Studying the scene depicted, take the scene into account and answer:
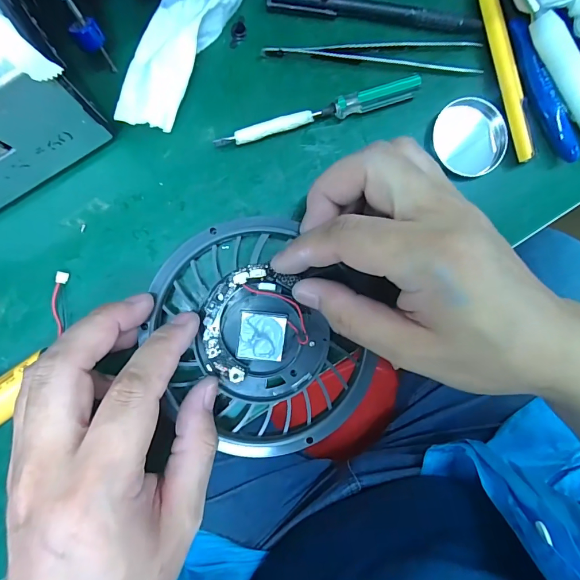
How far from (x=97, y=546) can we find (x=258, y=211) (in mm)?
178

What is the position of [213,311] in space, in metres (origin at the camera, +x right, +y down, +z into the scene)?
(-0.044, 0.012, 0.217)

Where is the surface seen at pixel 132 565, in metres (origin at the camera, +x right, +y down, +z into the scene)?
(-0.065, 0.113, 0.154)

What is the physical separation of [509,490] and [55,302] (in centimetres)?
34.4

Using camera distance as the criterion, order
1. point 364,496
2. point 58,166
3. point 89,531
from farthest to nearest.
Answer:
point 364,496 → point 58,166 → point 89,531

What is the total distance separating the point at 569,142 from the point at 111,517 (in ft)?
1.03

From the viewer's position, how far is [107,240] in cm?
22.4

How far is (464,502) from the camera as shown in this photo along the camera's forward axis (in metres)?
0.31

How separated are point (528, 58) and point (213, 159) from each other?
0.660ft

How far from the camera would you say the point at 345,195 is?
7.39 inches

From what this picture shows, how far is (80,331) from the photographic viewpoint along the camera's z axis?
17.0cm

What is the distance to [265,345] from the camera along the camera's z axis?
21.7cm

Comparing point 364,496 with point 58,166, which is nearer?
point 58,166

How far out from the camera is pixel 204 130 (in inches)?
8.89

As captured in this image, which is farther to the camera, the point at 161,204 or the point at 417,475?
the point at 417,475

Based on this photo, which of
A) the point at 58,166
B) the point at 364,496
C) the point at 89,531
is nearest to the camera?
the point at 89,531

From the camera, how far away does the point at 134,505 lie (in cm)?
15.5

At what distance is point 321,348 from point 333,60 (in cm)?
17.7

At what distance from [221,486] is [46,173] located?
0.977 ft

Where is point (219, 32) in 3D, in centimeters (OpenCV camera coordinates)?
(-4.2, -15.5, 22.5)

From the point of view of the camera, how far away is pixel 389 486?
1.186 ft

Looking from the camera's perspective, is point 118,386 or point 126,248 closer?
point 118,386

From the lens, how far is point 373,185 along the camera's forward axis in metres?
0.18
